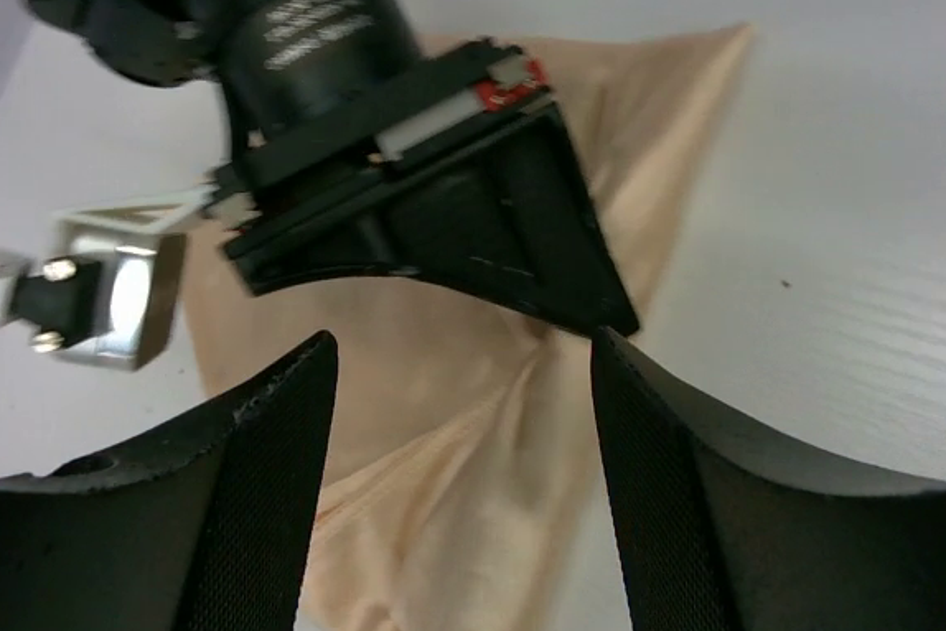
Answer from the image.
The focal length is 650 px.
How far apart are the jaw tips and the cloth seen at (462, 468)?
About 10.5 centimetres from the cloth.

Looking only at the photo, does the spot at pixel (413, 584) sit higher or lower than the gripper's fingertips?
The spot at pixel (413, 584) is lower in the photo.

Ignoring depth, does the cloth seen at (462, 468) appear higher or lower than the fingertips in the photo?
In the photo, the cloth seen at (462, 468) appears lower than the fingertips.

